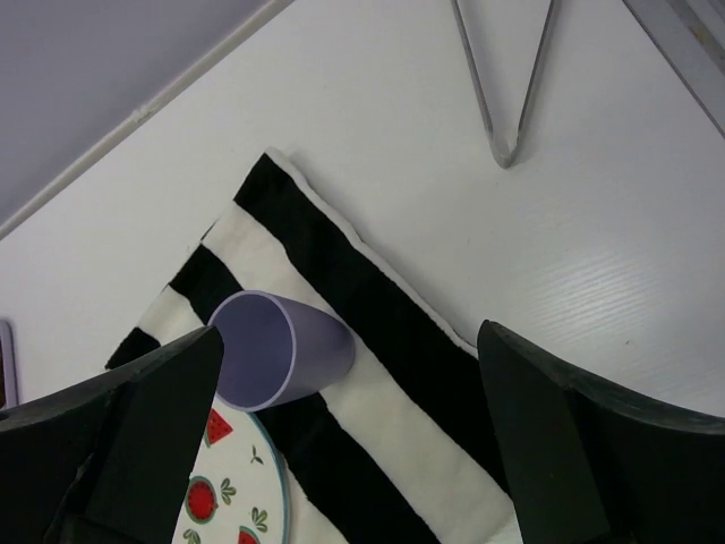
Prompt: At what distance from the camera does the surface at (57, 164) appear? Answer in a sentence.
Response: In this image, the depth of the surface at (57, 164) is roughly 62.2 centimeters.

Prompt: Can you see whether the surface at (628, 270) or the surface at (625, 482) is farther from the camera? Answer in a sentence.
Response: Between the surface at (625, 482) and the surface at (628, 270), the one that lies farther from the camera is the surface at (628, 270).

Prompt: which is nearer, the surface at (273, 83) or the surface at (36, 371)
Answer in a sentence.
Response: Of the surface at (36, 371) and the surface at (273, 83), the one nearer the lens is the surface at (273, 83).

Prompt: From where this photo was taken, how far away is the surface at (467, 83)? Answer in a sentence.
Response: The image puts the surface at (467, 83) at a depth of 36.8 centimeters.

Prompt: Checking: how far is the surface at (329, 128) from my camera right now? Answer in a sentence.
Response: The distance from the camera to the surface at (329, 128) is 42.3 centimeters.

